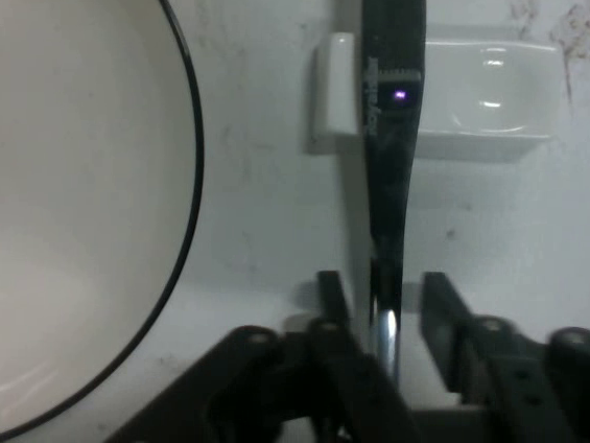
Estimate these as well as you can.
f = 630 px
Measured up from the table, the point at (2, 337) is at 0.0 cm.
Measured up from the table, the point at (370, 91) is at 1.8 cm.
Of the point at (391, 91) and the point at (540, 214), the point at (391, 91) is higher.
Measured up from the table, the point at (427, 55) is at 1.5 cm.
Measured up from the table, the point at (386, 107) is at 1.9 cm.
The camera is 20.6 cm above the table.
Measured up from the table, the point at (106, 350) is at 1.5 cm.
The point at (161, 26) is 1.6 cm above the table.
